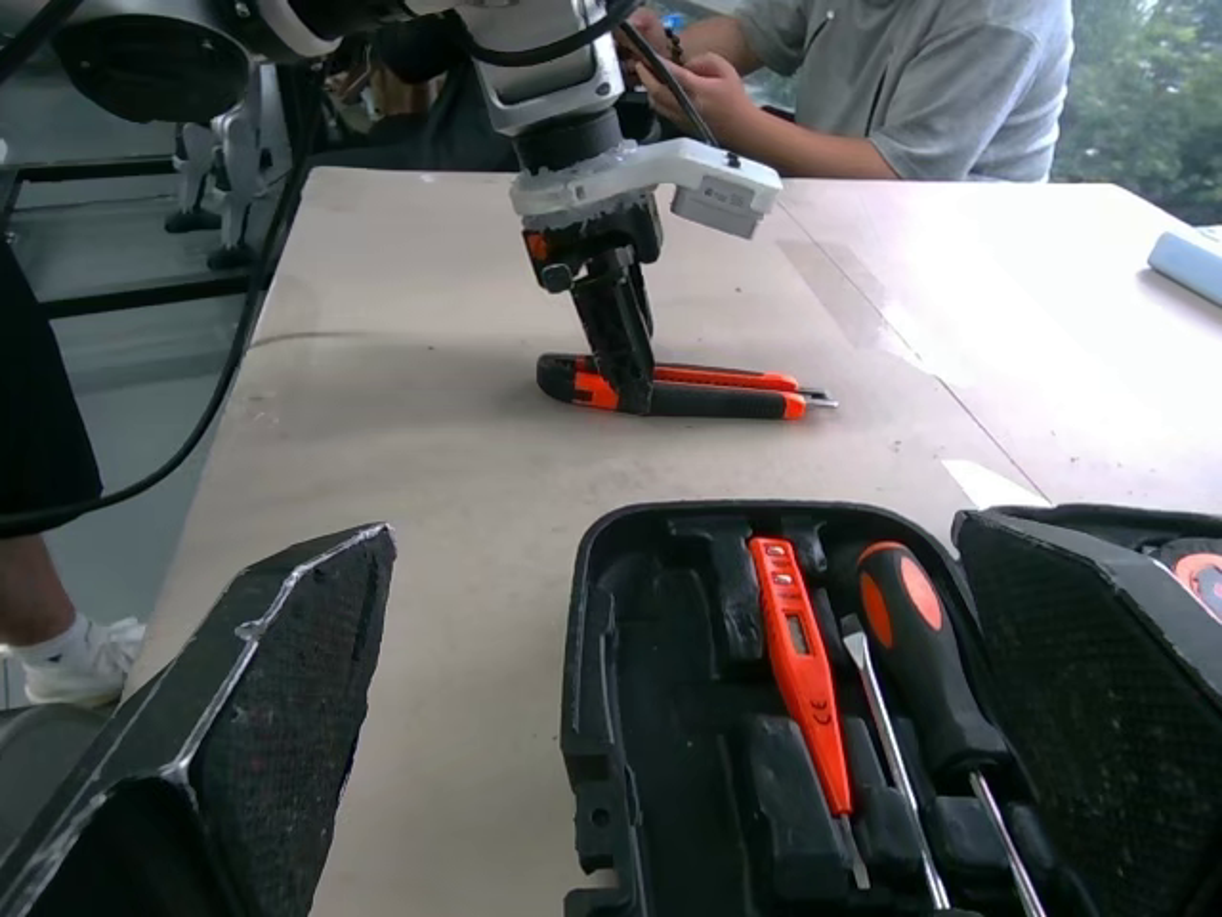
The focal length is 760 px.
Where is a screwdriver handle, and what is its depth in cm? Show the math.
Location: (909, 625)
Edge pixels: (871, 545), (974, 771)
Size in the image = √((974 − 871)² + (771 − 545)²) = 248 px
Real size ≈ 7.9 cm
Depth = focal length × real size ÷ size in the image = 760 × 7.9 ÷ 248 = 24.2 cm
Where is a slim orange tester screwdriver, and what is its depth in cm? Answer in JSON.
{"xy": [795, 640], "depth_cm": 23.7}
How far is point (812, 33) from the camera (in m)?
1.06
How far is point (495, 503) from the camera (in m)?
0.31
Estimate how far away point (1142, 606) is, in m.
0.07
